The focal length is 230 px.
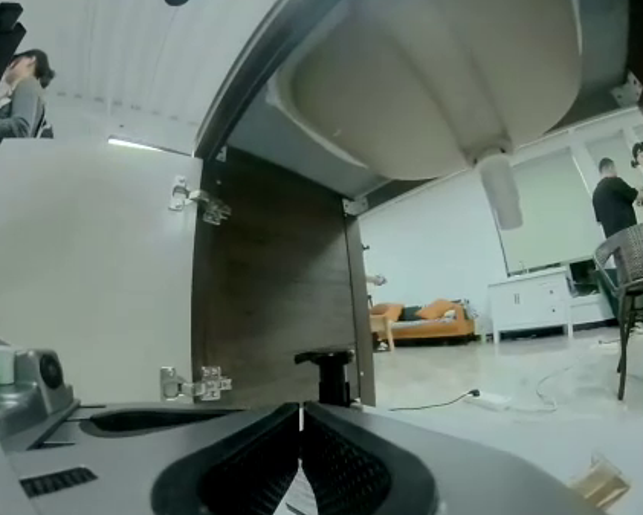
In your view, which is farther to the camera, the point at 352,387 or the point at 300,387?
the point at 352,387

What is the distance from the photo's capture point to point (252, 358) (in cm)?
34.8

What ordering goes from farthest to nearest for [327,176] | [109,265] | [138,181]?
[327,176] → [138,181] → [109,265]

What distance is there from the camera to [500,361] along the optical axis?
58.04 inches

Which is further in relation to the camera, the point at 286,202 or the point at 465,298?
the point at 465,298

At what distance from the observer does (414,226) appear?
4091 mm

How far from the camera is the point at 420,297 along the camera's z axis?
12.330 ft

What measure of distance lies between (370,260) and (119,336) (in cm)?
456.3

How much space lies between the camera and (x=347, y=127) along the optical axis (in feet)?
1.068

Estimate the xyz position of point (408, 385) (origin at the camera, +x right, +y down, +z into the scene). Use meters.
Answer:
(0.527, 0.737, 1.192)

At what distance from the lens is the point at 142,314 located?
24.1cm

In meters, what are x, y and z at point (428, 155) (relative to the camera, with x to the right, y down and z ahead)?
(0.160, -0.156, 0.327)

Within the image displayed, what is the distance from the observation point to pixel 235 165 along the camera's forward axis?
433 mm

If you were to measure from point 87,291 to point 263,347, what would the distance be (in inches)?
10.99

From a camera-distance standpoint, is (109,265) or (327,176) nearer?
(109,265)

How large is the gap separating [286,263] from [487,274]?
146.29 inches

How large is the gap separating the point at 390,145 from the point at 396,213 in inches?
170.54

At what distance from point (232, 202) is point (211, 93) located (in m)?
2.702

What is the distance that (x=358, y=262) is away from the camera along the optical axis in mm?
616

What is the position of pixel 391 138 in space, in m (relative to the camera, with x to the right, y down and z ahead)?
(0.102, -0.173, 0.318)

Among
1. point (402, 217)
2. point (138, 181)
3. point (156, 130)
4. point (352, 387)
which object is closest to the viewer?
point (138, 181)

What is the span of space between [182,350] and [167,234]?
0.167 m

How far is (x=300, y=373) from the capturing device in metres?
0.402
